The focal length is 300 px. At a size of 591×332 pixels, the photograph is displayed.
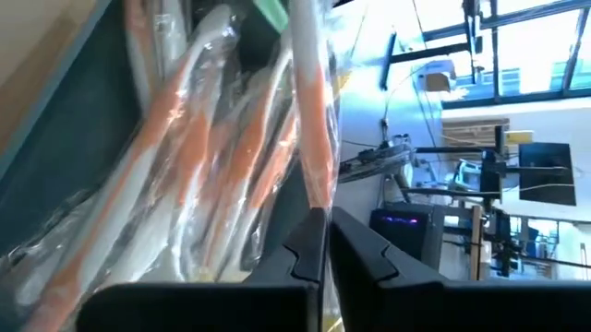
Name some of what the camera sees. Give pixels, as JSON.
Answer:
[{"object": "wrapped orange toothbrush", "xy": [317, 188]}]

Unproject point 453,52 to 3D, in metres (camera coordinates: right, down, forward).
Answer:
(1.418, -1.067, 2.743)

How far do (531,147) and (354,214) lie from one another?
5.350 feet

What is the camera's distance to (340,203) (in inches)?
89.69

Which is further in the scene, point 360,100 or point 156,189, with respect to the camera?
point 360,100

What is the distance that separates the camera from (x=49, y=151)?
0.137 meters

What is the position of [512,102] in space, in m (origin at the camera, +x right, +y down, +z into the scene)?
(2.985, -0.912, 4.176)

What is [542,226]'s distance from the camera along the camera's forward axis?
318.1 cm

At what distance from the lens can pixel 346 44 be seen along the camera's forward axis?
229.5 centimetres

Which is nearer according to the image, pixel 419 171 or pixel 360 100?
pixel 360 100

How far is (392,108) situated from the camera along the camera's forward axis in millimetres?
3144

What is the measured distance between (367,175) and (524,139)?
188.7cm

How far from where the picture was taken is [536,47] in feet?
11.900

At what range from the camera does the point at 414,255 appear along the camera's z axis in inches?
94.86

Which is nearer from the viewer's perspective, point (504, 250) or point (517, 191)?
point (517, 191)

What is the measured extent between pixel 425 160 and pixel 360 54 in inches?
77.83

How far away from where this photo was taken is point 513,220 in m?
3.043

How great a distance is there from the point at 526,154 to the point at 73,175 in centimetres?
313.9
